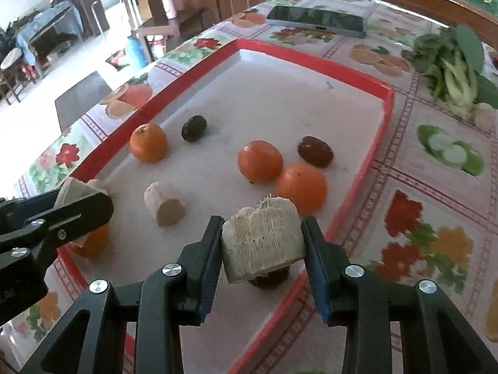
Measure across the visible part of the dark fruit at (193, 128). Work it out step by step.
Real size ~ 2.7 cm
Endpoints: (183, 139), (204, 118)
Size in the image = sqrt((204 - 183)**2 + (139 - 118)**2) = 30 px
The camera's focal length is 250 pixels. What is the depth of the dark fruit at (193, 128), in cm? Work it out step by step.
Distance from the camera = focal length * real size / size in the image = 250 * 2.7 / 30 = 22.5 cm
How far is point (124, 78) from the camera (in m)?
1.73
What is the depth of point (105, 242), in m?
0.16
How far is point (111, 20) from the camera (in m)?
2.85
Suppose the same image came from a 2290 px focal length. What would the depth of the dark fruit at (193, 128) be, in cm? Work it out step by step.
Distance from the camera = focal length * real size / size in the image = 2290 * 2.7 / 30 = 206.1 cm
